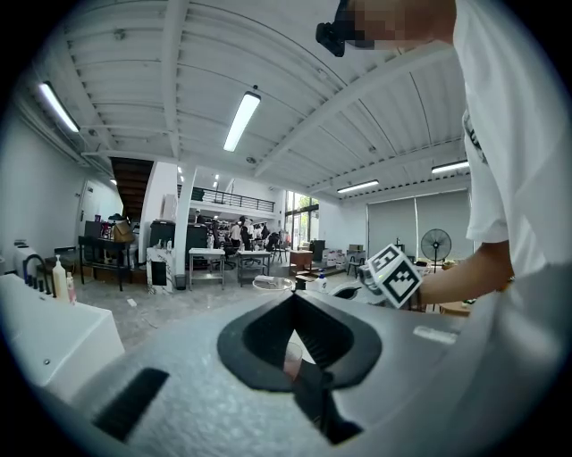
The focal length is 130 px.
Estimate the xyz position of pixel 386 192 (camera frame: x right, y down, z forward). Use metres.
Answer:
(3.288, -1.150, 3.841)

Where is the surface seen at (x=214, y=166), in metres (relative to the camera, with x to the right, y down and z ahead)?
(-1.709, -1.404, 2.753)

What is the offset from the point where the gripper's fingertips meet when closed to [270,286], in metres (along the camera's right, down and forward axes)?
(-0.268, 0.838, 1.803)

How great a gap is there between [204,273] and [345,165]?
160.00 inches

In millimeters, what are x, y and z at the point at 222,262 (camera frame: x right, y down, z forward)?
(-1343, 752, 2594)

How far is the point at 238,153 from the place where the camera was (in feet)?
8.49

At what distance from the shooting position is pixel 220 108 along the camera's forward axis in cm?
142.9

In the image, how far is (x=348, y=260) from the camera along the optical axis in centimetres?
438.4

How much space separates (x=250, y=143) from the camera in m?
2.28

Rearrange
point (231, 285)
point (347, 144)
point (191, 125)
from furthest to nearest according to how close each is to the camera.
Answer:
point (231, 285), point (347, 144), point (191, 125)

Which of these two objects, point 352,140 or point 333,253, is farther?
point 333,253

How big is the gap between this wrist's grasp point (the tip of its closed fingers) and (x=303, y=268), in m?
4.12

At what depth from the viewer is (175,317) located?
1.24 meters

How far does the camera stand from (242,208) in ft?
15.98

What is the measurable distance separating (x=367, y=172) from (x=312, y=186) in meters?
1.78

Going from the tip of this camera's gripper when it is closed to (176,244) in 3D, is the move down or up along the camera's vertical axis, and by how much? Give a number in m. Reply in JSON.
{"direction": "down", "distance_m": 0.301}

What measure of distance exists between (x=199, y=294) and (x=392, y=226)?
5.51 metres

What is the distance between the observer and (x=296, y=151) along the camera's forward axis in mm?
2538

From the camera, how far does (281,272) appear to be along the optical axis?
3.73m

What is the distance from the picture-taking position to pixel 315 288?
2.429 feet

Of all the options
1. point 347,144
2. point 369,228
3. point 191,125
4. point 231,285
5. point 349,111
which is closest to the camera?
point 349,111

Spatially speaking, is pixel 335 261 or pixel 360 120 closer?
pixel 360 120

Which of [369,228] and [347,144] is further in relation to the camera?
[369,228]

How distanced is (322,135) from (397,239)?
359.9 cm

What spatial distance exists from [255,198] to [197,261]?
3063 millimetres

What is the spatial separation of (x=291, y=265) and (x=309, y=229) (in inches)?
62.22

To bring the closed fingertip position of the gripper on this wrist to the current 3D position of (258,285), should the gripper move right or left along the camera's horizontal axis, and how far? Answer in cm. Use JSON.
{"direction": "left", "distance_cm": 45.9}
